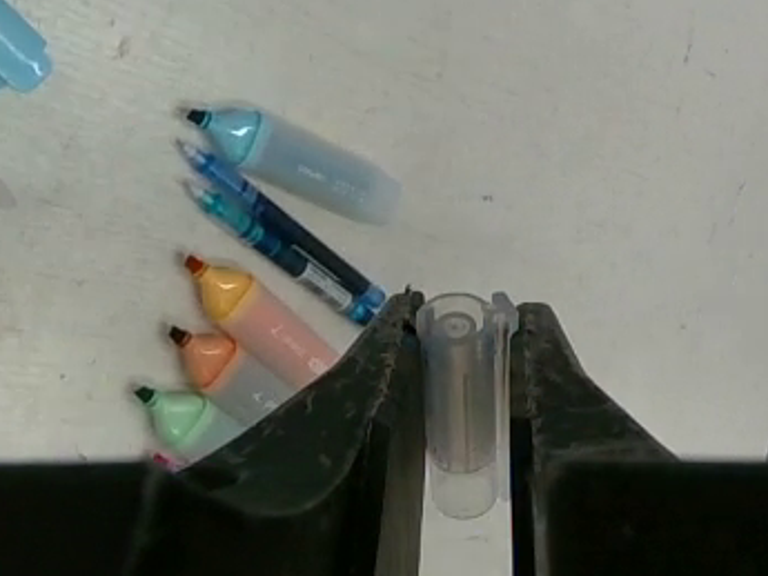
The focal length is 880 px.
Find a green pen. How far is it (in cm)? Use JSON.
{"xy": [190, 425], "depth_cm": 33.7}
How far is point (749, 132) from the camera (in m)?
0.62
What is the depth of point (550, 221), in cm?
48.5
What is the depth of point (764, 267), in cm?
67.7
